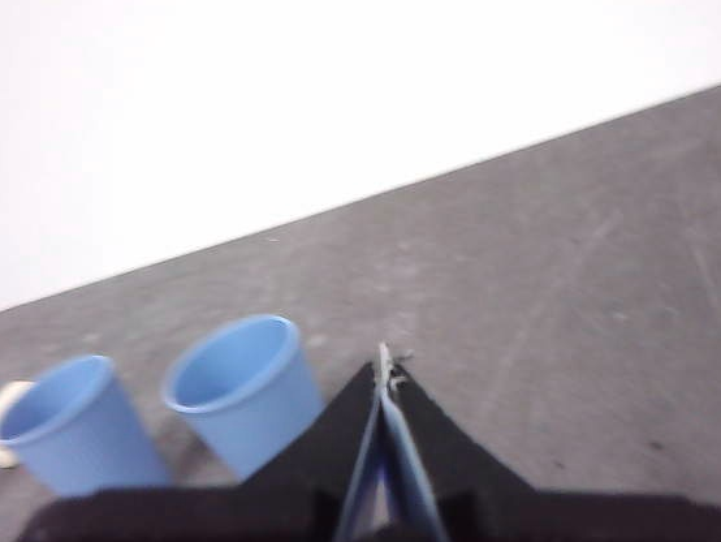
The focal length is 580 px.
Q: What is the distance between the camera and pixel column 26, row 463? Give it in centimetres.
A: Approximately 38 cm.
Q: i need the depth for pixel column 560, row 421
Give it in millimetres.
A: Approximately 355 mm.
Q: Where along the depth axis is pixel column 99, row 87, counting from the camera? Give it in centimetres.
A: Approximately 79 cm.
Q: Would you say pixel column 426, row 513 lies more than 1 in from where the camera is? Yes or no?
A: Yes.
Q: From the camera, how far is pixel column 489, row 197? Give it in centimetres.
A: Approximately 67 cm.
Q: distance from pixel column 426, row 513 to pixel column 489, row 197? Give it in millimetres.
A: Approximately 614 mm.
